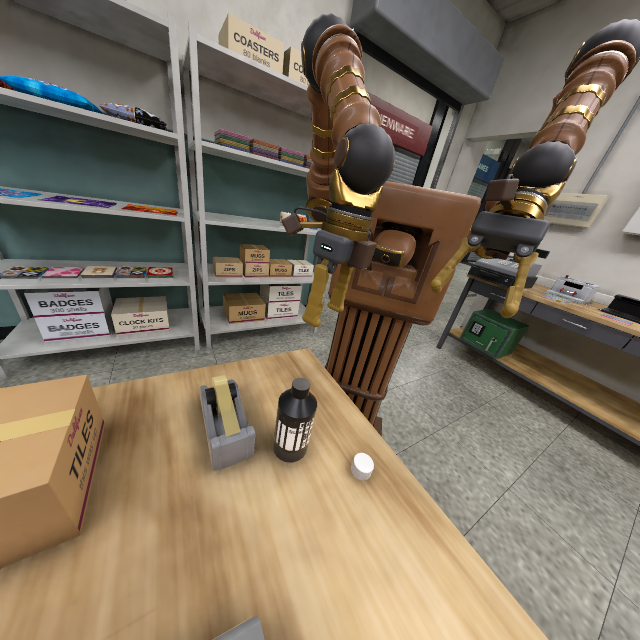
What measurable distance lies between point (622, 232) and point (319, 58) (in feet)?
9.225

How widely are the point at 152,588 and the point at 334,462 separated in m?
0.236

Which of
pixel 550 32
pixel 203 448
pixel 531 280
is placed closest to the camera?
pixel 203 448

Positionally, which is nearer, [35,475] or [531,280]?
[35,475]

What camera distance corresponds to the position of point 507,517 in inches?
44.12

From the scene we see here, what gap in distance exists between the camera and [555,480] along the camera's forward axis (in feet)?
4.400

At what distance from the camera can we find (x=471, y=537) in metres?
1.023

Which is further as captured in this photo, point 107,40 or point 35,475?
point 107,40

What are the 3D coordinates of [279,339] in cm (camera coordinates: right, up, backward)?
(-36.9, -17.8, -213.9)

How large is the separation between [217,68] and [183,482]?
6.412 ft

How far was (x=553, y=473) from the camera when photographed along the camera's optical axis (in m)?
1.380

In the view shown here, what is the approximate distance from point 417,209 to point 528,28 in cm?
334.5

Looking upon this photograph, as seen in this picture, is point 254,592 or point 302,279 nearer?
point 254,592

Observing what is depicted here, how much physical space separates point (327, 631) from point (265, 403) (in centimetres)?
28.5

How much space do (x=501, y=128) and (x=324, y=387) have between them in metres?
3.391

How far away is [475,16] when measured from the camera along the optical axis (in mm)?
2124

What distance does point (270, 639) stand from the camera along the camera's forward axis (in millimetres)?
213

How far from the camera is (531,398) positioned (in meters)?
1.999

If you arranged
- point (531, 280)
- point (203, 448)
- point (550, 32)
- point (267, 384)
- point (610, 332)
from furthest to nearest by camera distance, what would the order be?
point (550, 32) → point (531, 280) → point (610, 332) → point (267, 384) → point (203, 448)

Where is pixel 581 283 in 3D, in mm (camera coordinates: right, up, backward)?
(1986, 277, -1784)

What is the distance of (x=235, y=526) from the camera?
0.917 ft

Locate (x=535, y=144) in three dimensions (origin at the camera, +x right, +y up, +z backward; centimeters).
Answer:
(32.8, 26.7, -35.7)

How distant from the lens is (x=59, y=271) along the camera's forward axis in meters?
1.344
